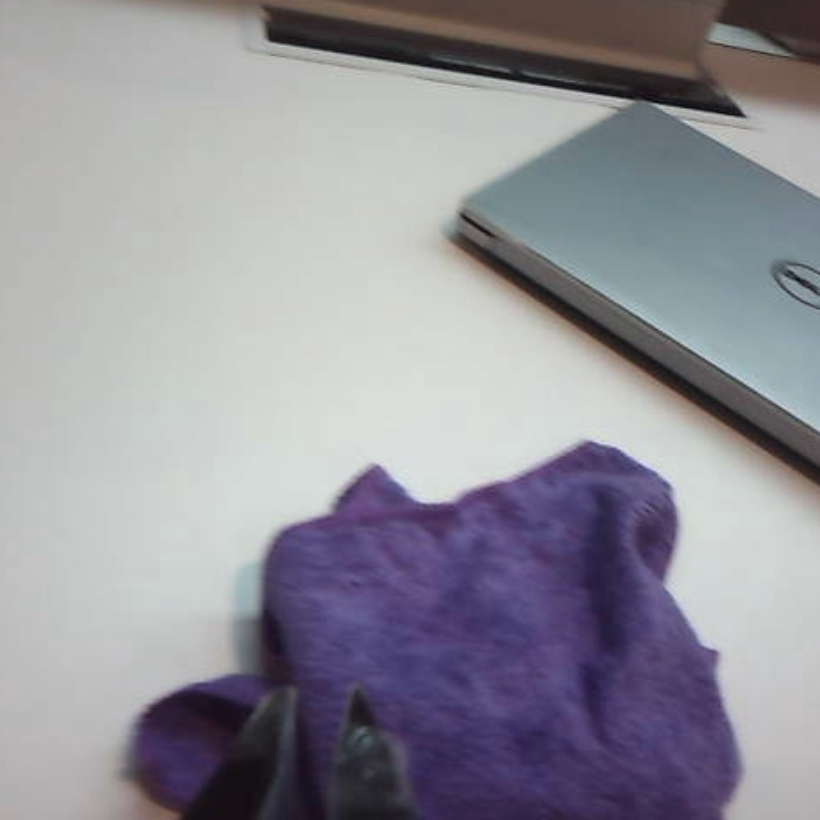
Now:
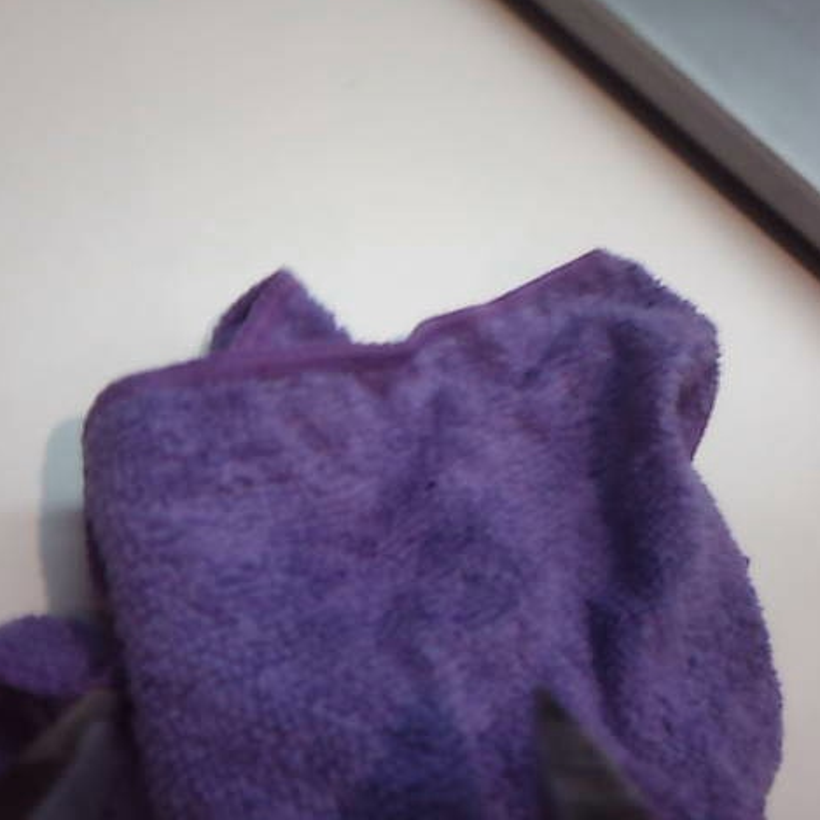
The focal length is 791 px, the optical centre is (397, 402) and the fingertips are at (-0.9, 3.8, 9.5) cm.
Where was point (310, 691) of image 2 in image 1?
[398, 687]
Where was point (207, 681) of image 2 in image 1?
[340, 680]
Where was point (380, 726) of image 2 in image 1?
[440, 710]
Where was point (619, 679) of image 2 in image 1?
[602, 707]
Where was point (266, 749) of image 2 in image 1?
[374, 713]
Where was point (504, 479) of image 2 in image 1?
[521, 587]
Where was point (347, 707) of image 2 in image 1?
[420, 697]
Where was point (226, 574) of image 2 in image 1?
[348, 629]
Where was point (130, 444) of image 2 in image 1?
[291, 560]
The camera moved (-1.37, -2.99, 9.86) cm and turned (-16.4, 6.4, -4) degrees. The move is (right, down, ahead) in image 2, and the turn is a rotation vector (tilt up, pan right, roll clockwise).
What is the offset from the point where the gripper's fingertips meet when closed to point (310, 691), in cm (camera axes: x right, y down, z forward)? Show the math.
Same point in image 1: (398, 687)
Lens distortion: small
Corrected for the turn = (398, 687) rotated by (16.4, -6.4, 4) degrees = (300, 447)
Shift in y = 447 - 691 = -244 px
Pixels from centre = 447 - 402 = 45 px
Depth = (focal length · move down - pixels from centre · move ahead) / shift = (791 · (-2.99) - 45 · 9.86) / (-244) = (-2365.09 - 443.7) / (-244) = -2808.79 / (-244) = 11.5 cm
Right of the camera = (x - centre x) · depth / focal length = (310 - 397) · 11.5 / 791 = -1.3 cm
Down from the camera = (y - centre y) · depth / focal length = (691 - 402) · 11.5 / 791 = 4.2 cm
Offset = (right, down, depth) - fingertips = (-1.3, 4.2, 11.5) - (-0.9, 3.8, 9.5) = (-0.4, 0.4, 2.0) cm
Would closing now pinch that exact spot? no
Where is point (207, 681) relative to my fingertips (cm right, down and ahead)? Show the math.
Same point in image 1: (340, 680)
Lens distortion: small
Corrected for the turn = (340, 680) rotated by (16.4, -6.4, 4) degrees = (244, 438)
Shift in y = 438 - 681 = -243 px
Pixels from centre = 438 - 402 = 36 px
Depth = (focal length · move down - pixels from centre · move ahead) / shift = (791 · (-2.99) - 36 · 9.86) / (-243) = (-2365.09 - 354.96) / (-243) = -2720.05 / (-243) = 11.2 cm
Right of the camera = (x - centre x) · depth / focal length = (207 - 397) · 11.2 / 791 = -2.7 cm
Down from the camera = (y - centre y) · depth / focal length = (681 - 402) · 11.2 / 791 = 4.0 cm
Offset = (right, down, depth) - fingertips = (-2.7, 4.0, 11.2) - (-0.9, 3.8, 9.5) = (-1.8, 0.2, 1.7) cm
Would closing now pinch that exact spot? maybe
